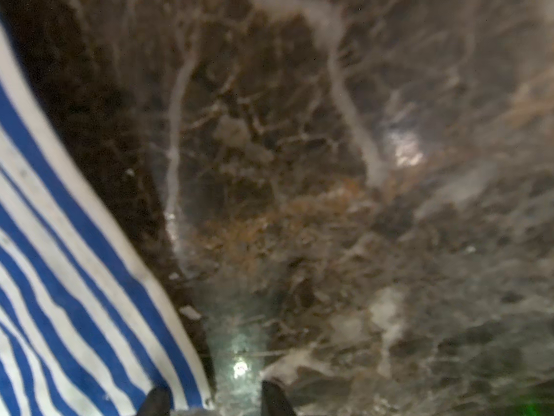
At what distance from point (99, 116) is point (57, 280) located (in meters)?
0.039

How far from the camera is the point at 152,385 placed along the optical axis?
8.7 cm

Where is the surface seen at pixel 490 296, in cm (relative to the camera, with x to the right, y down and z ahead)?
(4.4, 1.8, 8.0)

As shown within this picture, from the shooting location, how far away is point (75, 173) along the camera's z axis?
59mm

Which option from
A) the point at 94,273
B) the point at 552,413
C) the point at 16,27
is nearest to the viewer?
the point at 16,27

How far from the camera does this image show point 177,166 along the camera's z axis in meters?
0.062

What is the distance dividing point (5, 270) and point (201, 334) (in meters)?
0.050

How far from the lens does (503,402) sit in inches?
3.83

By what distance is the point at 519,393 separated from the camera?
95 mm

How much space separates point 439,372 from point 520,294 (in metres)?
0.027

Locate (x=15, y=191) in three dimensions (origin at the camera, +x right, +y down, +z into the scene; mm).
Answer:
(-53, -3, 58)

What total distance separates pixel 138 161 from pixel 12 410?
0.306 feet

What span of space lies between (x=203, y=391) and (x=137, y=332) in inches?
1.05

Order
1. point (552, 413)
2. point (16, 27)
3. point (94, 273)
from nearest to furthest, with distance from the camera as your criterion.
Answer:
point (16, 27) < point (94, 273) < point (552, 413)

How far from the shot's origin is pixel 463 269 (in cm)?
7.6

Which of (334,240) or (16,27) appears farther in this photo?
(334,240)

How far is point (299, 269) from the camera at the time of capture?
0.245 ft

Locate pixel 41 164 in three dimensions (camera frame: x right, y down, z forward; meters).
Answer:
(-0.046, -0.008, 0.057)

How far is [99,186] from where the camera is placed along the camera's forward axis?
63mm

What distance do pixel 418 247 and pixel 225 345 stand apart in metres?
0.051

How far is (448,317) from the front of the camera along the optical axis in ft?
0.271

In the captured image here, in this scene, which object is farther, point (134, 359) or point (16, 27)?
point (134, 359)
